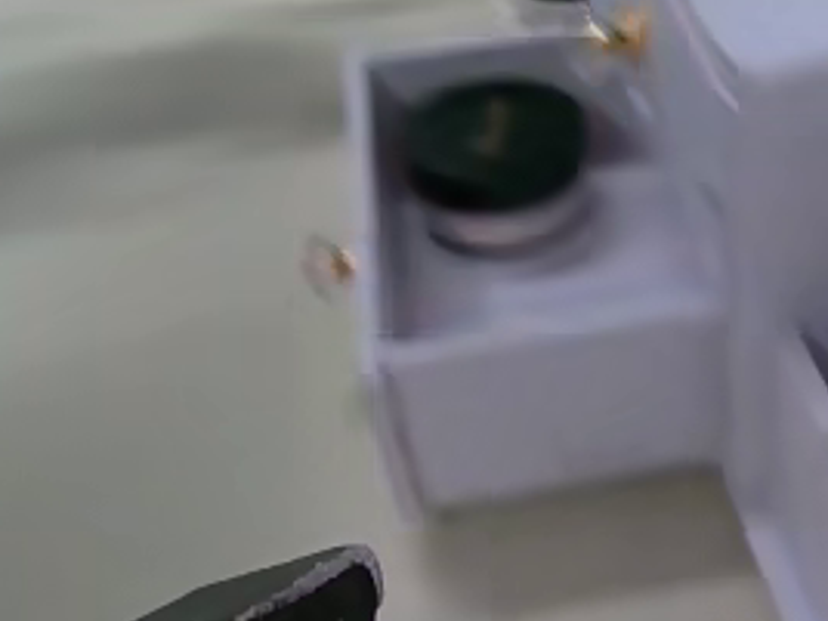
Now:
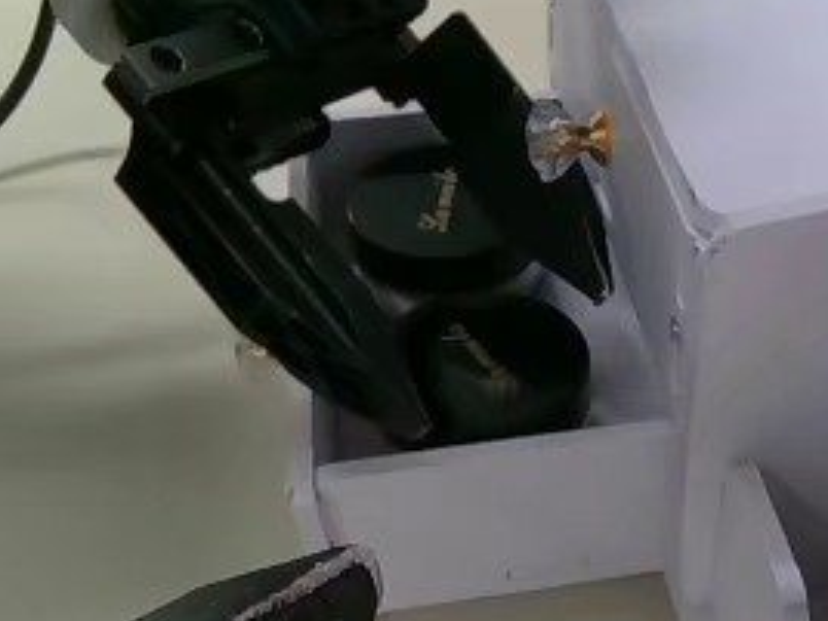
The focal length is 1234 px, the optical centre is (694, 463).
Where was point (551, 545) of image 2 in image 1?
[607, 431]
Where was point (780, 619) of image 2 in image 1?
[822, 461]
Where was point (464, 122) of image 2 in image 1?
moved
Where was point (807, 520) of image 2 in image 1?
out of view
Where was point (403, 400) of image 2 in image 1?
moved
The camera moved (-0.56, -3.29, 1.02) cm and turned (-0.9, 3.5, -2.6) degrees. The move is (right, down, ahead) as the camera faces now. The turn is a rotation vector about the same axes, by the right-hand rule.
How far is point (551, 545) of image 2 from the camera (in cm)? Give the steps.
In image 1: (607, 431)
Lens distortion: small
With the camera's turn undone = (607, 431) rotated by (0.9, -3.5, 2.6) degrees = (533, 406)
Parallax in y = 406 - 545 = -139 px
Pixels from centre = 406 - 463 = -57 px
Depth = (focal length * move down - pixels from centre * move ahead) / parallax = (1234 * (-3.29) - (-57) * 1.02) / (-139) = (-4059.86 - (-58.14)) / (-139) = -4001.72 / (-139) = 28.8 cm
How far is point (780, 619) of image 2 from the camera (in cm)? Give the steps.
In image 1: (822, 461)
Lens distortion: small
With the camera's turn undone = (822, 461) rotated by (0.9, -3.5, 2.6) degrees = (747, 446)
Parallax in y = 446 - 619 = -173 px
Pixels from centre = 446 - 463 = -17 px
Depth = (focal length * move down - pixels from centre * move ahead) / parallax = (1234 * (-3.29) - (-17) * 1.02) / (-173) = (-4059.86 - (-17.34)) / (-173) = -4042.52 / (-173) = 23.4 cm
